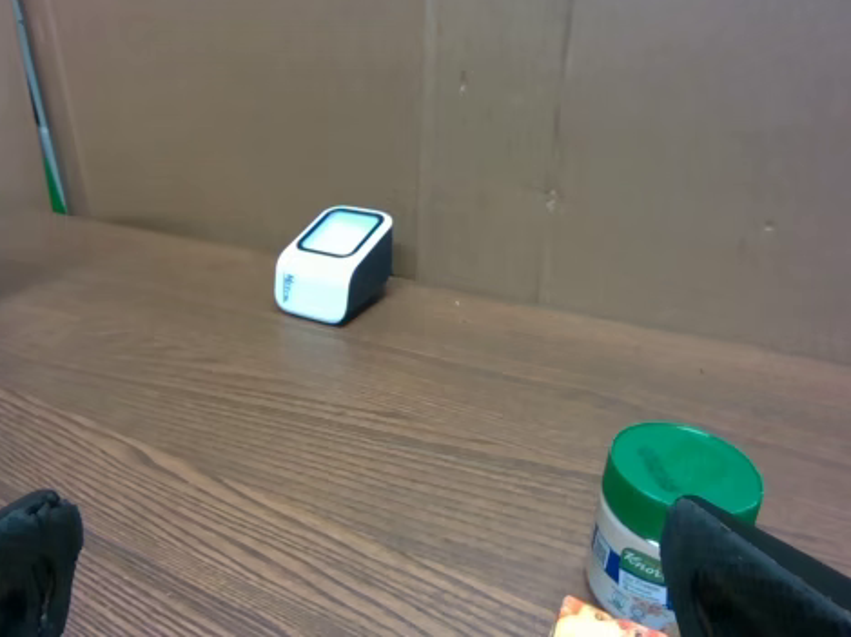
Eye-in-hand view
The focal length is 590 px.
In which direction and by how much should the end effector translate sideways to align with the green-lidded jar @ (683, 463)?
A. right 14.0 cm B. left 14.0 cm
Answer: A
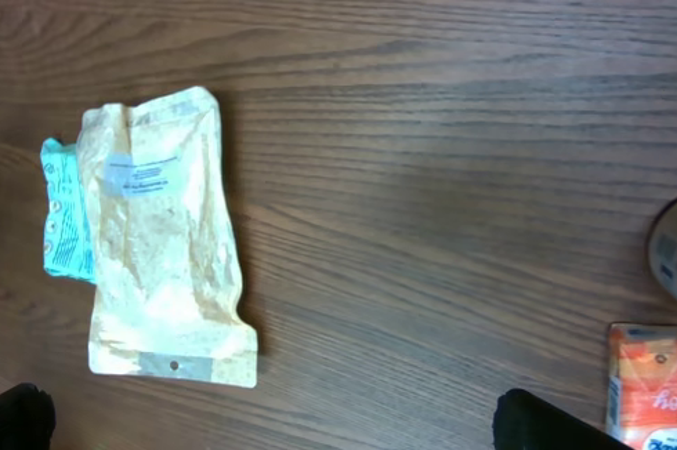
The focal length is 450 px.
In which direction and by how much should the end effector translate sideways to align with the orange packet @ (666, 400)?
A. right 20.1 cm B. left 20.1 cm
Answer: A
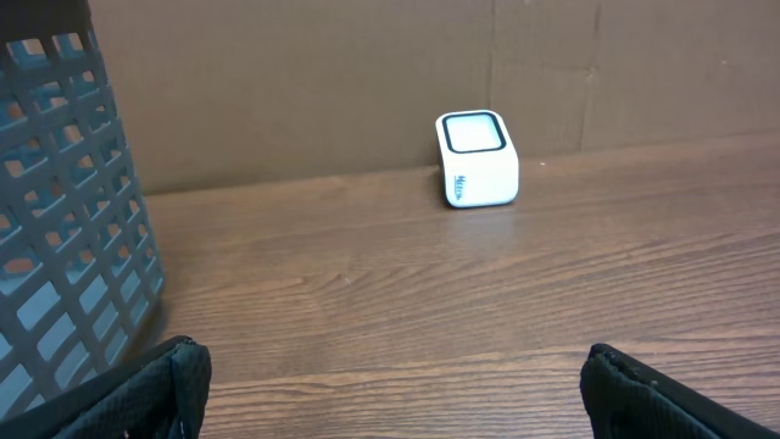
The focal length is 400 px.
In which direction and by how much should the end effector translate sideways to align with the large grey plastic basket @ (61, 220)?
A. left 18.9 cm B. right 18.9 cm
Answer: A
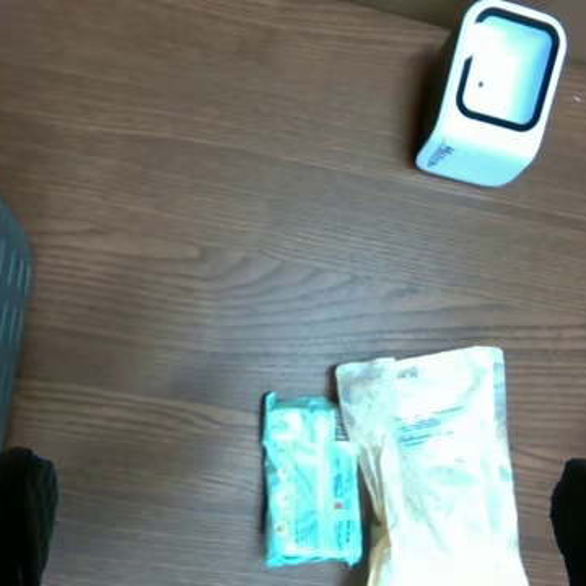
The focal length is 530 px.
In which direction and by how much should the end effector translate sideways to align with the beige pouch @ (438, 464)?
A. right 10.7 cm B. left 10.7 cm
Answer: A
